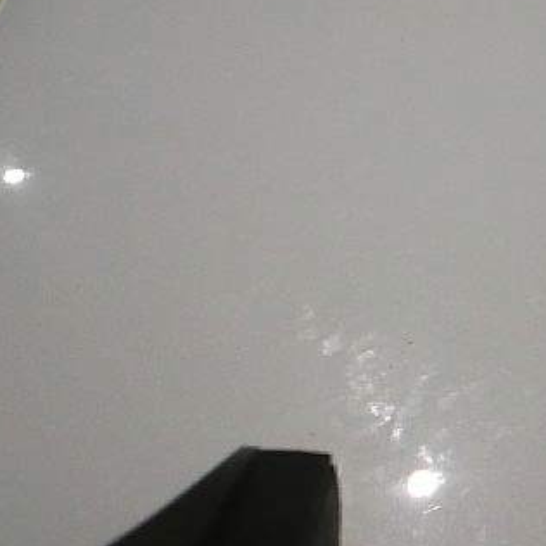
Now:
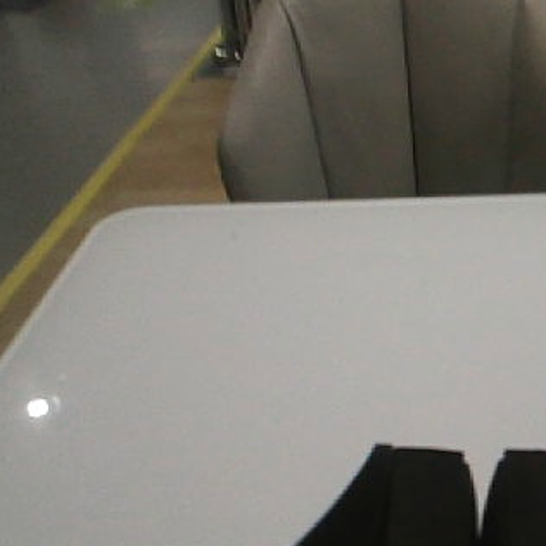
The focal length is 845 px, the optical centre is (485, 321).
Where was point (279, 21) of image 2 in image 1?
out of view
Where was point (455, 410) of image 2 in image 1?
[442, 190]
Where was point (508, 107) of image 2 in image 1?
out of view
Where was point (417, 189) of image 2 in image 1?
out of view
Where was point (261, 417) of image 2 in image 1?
[224, 203]
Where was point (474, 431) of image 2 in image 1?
[464, 213]
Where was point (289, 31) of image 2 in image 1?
out of view
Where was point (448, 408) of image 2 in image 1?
[434, 188]
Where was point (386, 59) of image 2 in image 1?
out of view
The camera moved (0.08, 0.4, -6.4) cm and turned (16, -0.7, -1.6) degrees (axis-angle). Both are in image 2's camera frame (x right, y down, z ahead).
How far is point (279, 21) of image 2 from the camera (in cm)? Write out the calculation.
In image 1: out of view, so can't triangulate
Estimated depth ≈ 102.3 cm
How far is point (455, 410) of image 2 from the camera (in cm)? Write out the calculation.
In image 1: (442, 190)
Lens distortion: small
With the camera's turn undone = (442, 190) rotated by (-16, 0.7, 1.6) degrees = (453, 427)
Parallax in y = 427 - 410 = 17 px
Pixels from centre = 427 - 321 = 106 px
Depth = (focal length * move down - pixels from centre * move ahead) / parallax = (845 * 0.4 - 106 * (-6.4)) / 17 = (338 - (-678.4)) / 17 = 1016.4 / 17 = 59.8 cm
